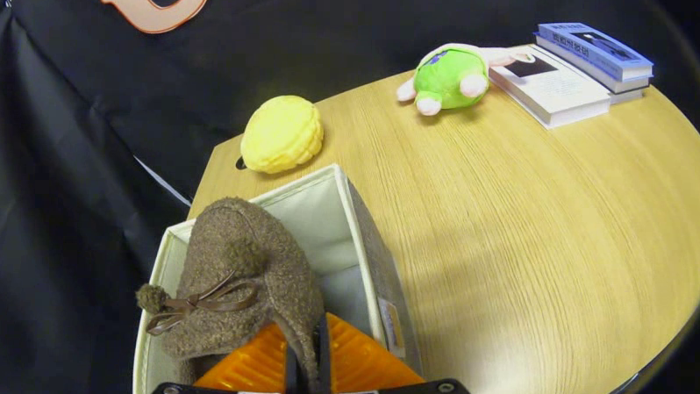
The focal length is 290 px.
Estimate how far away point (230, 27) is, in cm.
57.6
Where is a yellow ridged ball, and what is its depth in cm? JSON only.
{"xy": [280, 144], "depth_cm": 46.1}
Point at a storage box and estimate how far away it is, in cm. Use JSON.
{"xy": [319, 207], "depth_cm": 23.8}
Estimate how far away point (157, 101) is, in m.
0.759
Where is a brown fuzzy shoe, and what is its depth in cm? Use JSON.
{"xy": [202, 324], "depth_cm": 12.0}
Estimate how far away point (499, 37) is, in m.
0.500
